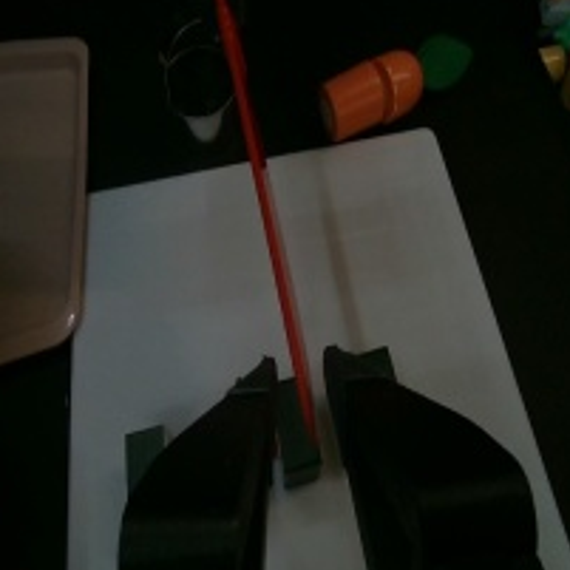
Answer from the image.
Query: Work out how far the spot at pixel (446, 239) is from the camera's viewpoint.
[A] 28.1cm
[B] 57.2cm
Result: A
